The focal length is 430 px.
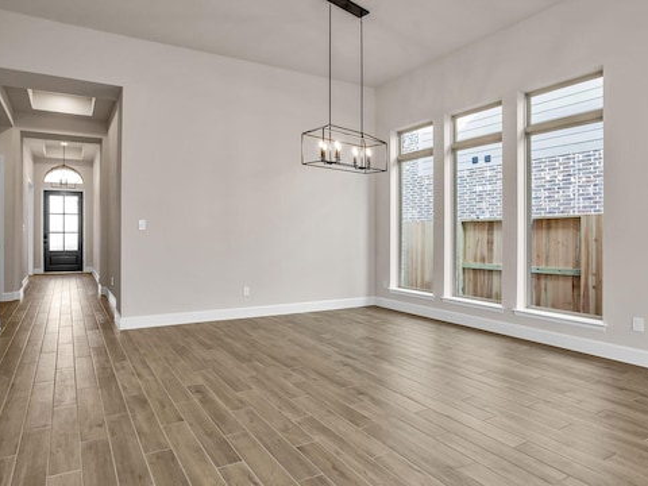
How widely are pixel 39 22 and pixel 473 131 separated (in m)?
5.06

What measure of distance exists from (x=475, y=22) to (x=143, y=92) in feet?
12.4

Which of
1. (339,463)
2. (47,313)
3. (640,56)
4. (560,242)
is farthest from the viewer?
(47,313)

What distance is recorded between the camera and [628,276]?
3984 mm

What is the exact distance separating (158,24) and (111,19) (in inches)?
18.7

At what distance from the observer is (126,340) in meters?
4.28

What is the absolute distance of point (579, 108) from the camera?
4.41m

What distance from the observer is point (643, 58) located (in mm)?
3885

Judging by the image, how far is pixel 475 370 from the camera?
11.8ft

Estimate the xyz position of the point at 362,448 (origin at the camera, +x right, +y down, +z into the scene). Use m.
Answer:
(0.19, 1.04, 2.19)

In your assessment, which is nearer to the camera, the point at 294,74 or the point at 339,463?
the point at 339,463

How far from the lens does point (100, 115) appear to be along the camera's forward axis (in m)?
6.62

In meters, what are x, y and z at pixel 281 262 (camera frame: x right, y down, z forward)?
(-0.60, 0.27, 5.93)

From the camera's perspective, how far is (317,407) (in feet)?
8.92

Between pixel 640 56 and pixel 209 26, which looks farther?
pixel 209 26

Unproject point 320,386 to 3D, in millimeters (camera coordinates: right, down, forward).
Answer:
(-31, 1031, 3097)

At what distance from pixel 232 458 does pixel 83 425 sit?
0.96 metres

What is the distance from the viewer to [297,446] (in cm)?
220

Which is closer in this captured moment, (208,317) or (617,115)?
(617,115)

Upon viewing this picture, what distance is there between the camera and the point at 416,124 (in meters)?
6.12

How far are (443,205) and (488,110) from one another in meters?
1.24

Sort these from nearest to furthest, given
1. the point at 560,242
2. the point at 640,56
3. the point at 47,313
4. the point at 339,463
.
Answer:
the point at 339,463, the point at 640,56, the point at 560,242, the point at 47,313

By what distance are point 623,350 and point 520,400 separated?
1.67m
